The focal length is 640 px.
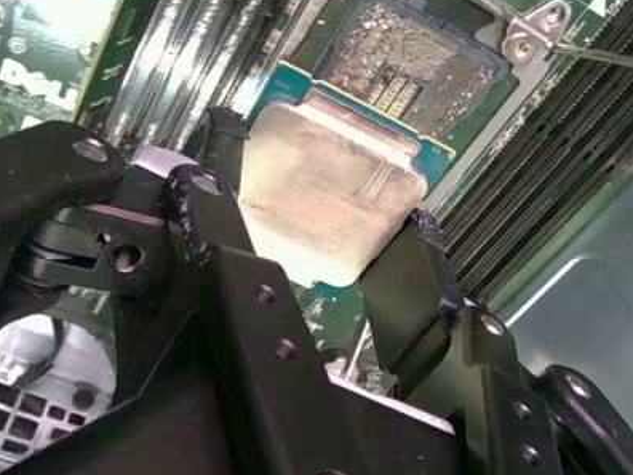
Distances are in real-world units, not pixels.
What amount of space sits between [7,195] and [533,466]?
0.078m

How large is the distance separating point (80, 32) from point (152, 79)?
25 mm

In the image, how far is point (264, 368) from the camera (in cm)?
7.3

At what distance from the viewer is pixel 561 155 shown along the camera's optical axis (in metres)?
0.218

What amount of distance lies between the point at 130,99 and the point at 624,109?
158 millimetres

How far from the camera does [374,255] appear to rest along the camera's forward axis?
0.510ft

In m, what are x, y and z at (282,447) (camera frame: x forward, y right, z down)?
(0.064, -0.004, 0.021)

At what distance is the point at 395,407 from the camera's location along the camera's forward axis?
92 mm

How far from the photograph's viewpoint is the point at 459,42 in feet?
0.629

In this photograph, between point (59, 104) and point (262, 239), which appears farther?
point (59, 104)

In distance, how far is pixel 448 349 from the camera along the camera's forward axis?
0.118m

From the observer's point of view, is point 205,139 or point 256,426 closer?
point 256,426

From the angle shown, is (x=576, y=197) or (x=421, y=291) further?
(x=576, y=197)

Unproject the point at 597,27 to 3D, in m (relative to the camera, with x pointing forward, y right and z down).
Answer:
(0.195, 0.084, -0.063)

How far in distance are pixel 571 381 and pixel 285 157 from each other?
0.071 m

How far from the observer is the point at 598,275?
0.225m

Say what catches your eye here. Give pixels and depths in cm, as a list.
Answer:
- cpu [323, 189]: 14.3 cm

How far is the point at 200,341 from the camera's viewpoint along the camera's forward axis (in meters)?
0.086
